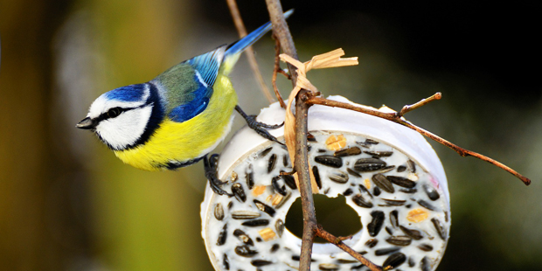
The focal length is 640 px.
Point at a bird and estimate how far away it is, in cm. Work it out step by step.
Location: (176, 112)
Edges: (106, 143), (291, 12)
Apparent size = √((291 − 106)² + (143 − 12)²) = 227 px
True size ≈ 11.5 cm
Distance = focal length × true size ÷ apparent size = 640 × 11.5 ÷ 227 = 32.4 cm
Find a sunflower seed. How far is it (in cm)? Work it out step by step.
Location: (369, 164)
Edges: (354, 165), (385, 163)
Apparent size = √((385 − 354)² + (165 − 163)²) = 31 px
True size ≈ 1.4 cm
Distance = focal length × true size ÷ apparent size = 640 × 1.4 ÷ 31 = 28.9 cm
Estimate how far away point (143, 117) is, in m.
0.32
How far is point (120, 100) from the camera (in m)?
0.31
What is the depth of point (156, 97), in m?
0.33
